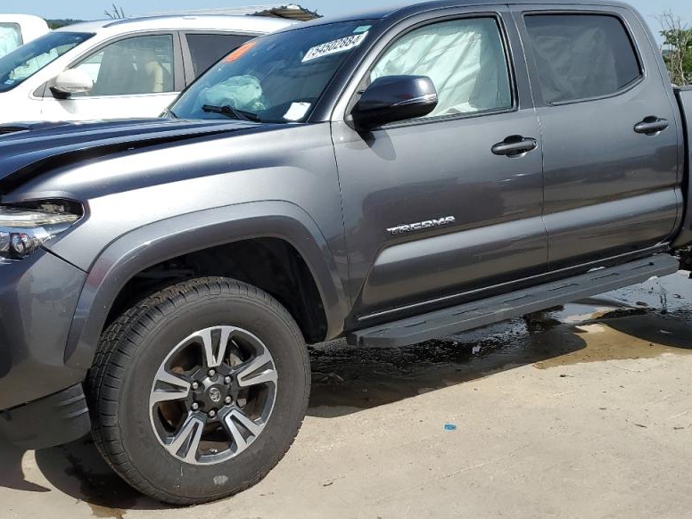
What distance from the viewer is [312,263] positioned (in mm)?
3789

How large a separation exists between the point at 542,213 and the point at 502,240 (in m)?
0.28

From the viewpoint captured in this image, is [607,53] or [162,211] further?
[607,53]

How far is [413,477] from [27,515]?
1460 mm

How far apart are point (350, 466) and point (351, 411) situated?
0.66 meters

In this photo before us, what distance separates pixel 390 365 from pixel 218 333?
1.99m

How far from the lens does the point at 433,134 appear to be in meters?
4.19

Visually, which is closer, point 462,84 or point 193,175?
point 193,175

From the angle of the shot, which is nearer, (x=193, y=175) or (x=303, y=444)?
(x=193, y=175)

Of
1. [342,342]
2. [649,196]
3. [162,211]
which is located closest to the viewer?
[162,211]

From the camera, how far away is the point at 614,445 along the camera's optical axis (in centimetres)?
420

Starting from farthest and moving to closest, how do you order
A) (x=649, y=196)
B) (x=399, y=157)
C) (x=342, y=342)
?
(x=342, y=342) > (x=649, y=196) > (x=399, y=157)

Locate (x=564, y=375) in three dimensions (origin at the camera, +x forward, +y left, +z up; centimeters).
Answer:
(516, -115, -61)

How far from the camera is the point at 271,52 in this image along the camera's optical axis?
4.72m

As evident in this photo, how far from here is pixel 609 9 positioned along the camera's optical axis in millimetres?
5213

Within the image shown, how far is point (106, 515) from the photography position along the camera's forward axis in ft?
11.8

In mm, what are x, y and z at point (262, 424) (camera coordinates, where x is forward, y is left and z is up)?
(3695, 312, -620)

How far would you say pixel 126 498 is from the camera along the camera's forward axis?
3.75m

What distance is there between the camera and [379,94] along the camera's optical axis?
12.8 ft

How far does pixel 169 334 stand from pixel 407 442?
132 centimetres

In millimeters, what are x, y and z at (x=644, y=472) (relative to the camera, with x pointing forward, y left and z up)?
(3933, -1193, -850)

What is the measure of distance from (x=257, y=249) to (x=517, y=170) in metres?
1.29

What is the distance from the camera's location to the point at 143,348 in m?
3.36
